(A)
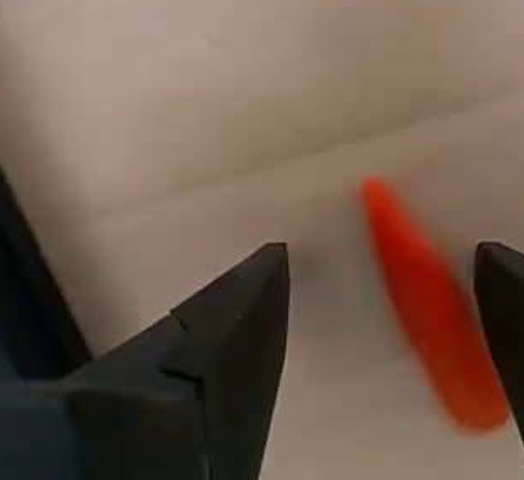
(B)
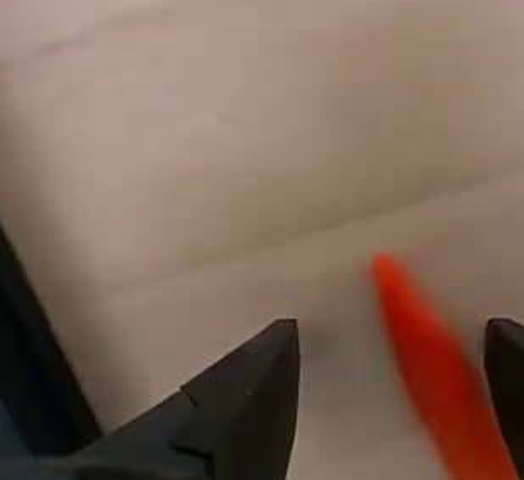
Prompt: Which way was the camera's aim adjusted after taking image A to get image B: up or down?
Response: up

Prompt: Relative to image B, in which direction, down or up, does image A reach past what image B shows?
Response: down

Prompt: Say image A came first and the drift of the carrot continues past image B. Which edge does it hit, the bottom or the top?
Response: the bottom

